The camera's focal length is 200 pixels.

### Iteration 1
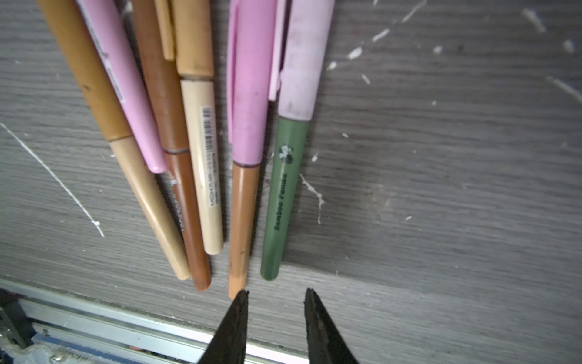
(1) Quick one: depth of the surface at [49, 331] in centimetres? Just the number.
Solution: 19.5
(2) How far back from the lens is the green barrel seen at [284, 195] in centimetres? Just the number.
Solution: 8.8

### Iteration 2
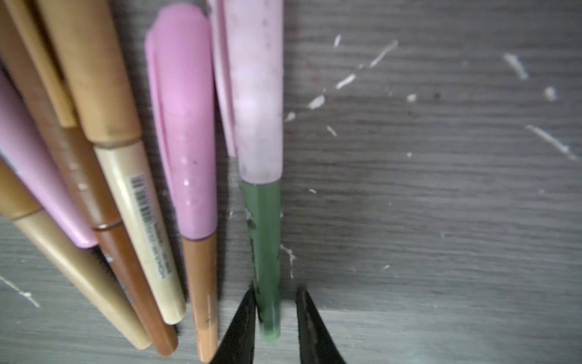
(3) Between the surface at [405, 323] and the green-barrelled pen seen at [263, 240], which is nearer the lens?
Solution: green-barrelled pen seen at [263, 240]
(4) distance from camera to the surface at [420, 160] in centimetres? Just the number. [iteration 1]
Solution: 8.2
